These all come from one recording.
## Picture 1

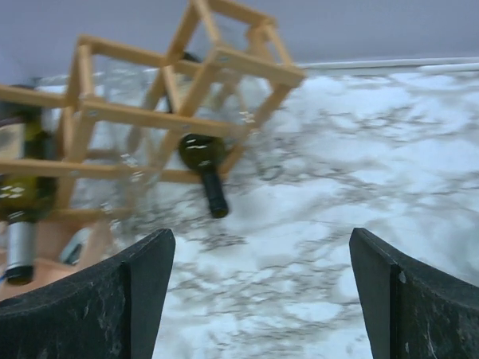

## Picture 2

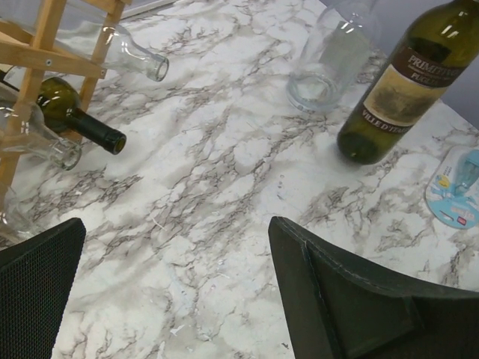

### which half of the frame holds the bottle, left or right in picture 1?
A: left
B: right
A

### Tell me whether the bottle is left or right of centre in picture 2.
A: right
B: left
A

